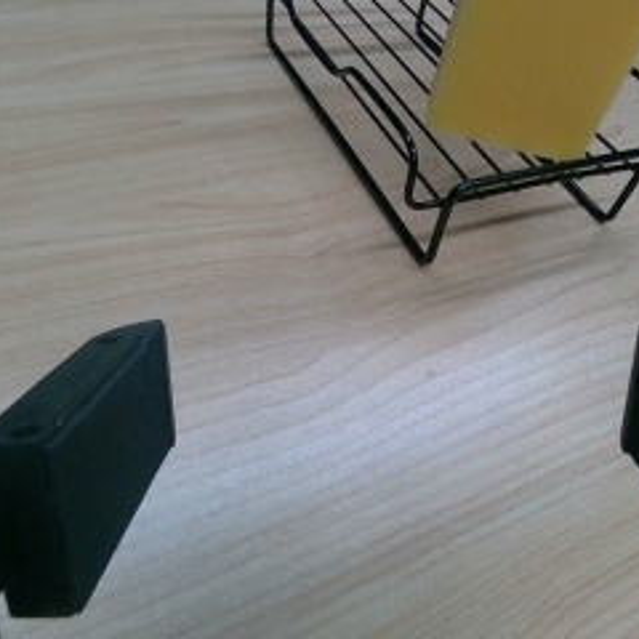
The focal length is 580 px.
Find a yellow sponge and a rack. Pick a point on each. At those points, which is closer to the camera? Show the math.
Yellow sponge: pixel (539, 54), depth ≈ 21.8 cm
Rack: pixel (371, 38), depth ≈ 36.8 cm
Comparison: 21.8 < 36.8
Closer: yellow sponge
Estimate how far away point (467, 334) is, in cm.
23.0
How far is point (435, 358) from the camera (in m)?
0.22
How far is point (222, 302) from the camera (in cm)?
22.0
